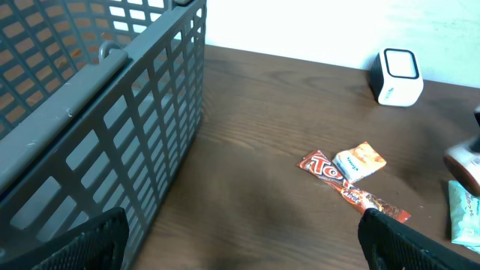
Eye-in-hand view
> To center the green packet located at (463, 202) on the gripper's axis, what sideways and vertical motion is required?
It's 34.1cm to the right and 18.4cm down.
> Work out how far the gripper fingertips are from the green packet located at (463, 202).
Around 44.4cm to the green packet located at (463, 202).
